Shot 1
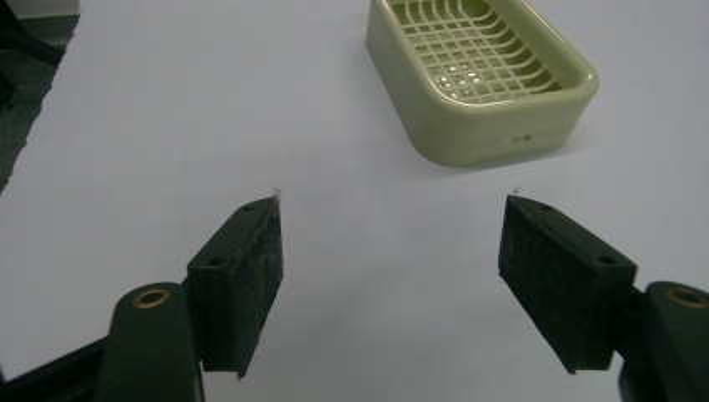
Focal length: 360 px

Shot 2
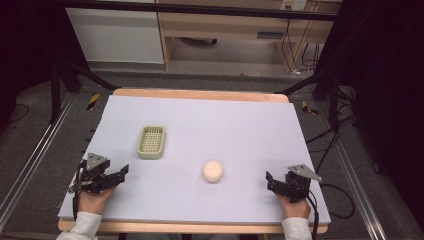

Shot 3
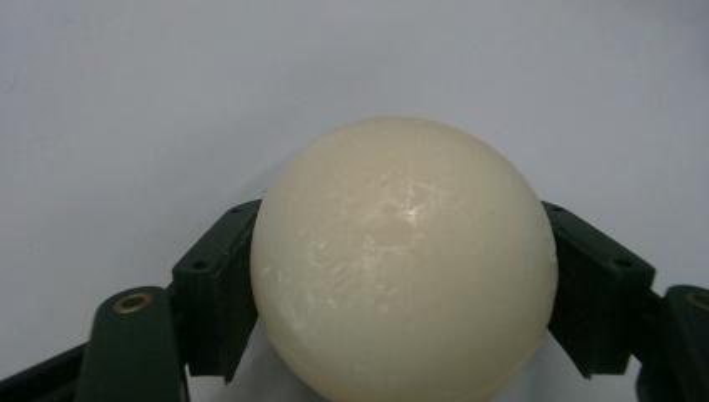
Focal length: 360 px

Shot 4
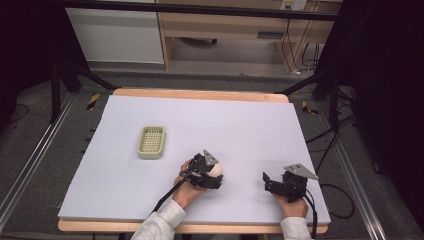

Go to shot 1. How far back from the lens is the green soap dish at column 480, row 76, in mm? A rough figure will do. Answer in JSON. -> {"answer_mm": 188}
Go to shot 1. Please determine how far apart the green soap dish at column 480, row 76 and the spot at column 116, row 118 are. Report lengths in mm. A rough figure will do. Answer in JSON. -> {"answer_mm": 190}
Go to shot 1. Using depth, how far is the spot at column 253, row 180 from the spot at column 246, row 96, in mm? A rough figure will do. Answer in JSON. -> {"answer_mm": 59}
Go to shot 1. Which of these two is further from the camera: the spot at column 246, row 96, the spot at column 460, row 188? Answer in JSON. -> {"answer": "spot at column 246, row 96"}
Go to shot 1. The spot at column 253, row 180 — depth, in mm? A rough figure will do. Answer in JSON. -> {"answer_mm": 166}
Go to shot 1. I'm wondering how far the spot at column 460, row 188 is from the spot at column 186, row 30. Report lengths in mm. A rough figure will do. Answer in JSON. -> {"answer_mm": 200}
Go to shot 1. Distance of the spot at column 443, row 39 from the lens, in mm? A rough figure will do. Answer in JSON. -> {"answer_mm": 214}
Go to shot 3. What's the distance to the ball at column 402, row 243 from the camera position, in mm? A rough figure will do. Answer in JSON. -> {"answer_mm": 67}
